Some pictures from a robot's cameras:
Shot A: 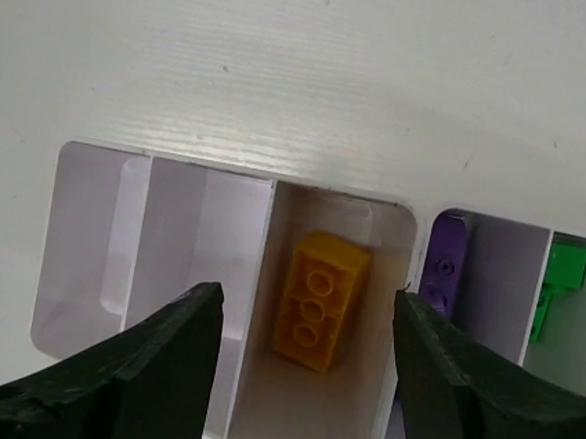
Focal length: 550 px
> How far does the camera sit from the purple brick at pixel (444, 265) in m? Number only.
0.252
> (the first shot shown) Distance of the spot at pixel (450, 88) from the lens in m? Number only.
0.292
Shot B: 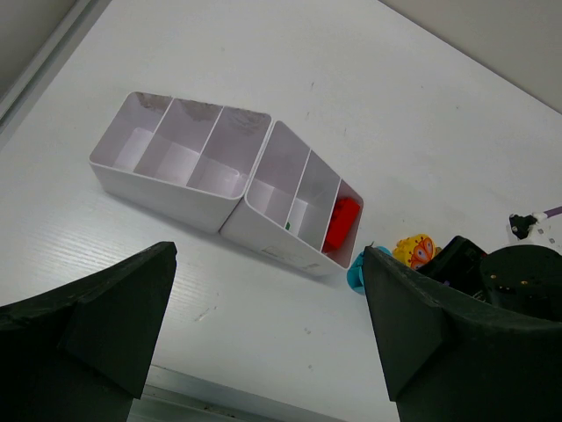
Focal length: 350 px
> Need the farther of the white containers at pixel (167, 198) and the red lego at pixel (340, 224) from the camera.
red lego
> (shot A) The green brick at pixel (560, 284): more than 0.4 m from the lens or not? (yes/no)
no
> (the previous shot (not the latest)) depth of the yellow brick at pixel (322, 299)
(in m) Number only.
0.227
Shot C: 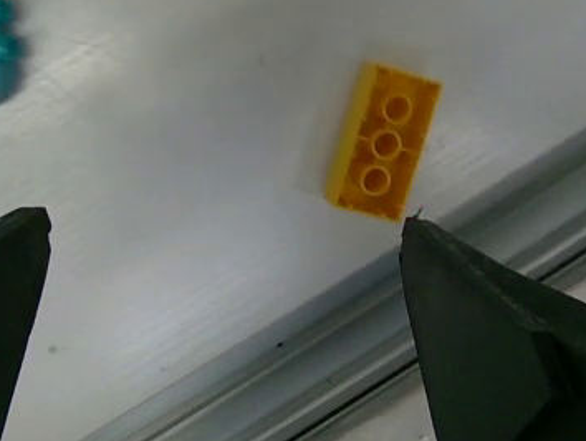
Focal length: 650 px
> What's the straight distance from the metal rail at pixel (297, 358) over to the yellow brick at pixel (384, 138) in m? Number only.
0.117
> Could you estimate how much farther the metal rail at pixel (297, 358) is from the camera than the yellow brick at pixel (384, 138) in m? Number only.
0.044
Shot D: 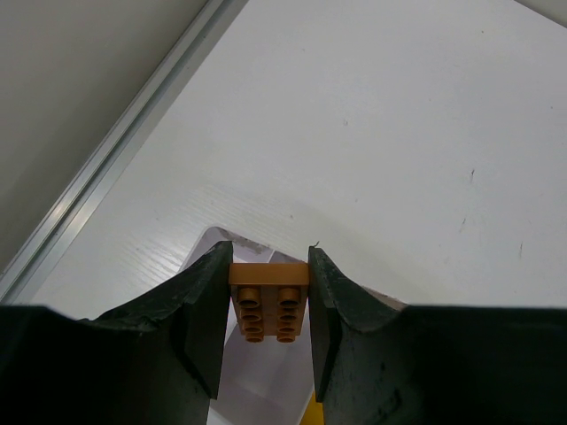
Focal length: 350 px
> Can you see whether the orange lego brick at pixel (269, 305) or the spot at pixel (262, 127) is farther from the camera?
spot at pixel (262, 127)
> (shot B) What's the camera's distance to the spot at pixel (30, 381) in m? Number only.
0.066
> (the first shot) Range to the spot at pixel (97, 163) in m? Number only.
0.262
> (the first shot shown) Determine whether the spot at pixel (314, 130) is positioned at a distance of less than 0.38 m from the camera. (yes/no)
yes
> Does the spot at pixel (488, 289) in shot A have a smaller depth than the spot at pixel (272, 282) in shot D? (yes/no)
no
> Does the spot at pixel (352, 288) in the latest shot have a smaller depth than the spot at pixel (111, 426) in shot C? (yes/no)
yes
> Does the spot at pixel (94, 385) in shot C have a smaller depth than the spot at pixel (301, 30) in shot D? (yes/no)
yes
